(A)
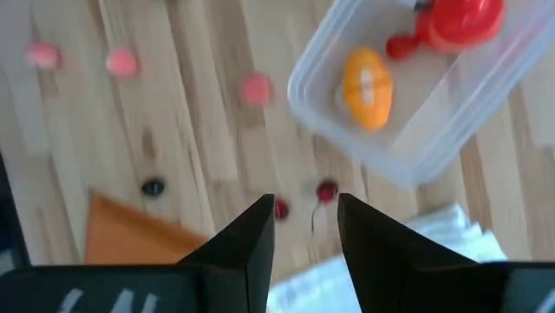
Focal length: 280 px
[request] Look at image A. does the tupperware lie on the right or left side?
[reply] right
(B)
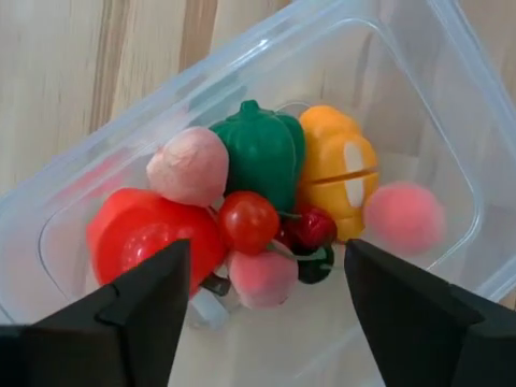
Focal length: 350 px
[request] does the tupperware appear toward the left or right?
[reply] right
